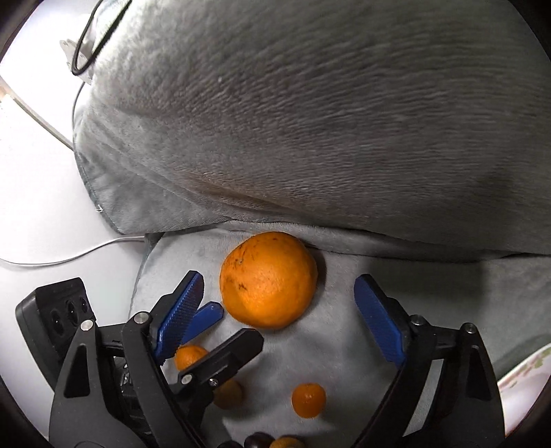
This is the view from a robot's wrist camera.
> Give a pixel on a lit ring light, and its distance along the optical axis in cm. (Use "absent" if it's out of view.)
absent
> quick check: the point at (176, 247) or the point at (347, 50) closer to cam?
point at (347, 50)
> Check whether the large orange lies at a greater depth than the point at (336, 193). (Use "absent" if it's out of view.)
yes
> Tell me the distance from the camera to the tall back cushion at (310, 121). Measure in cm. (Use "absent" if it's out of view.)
5.2
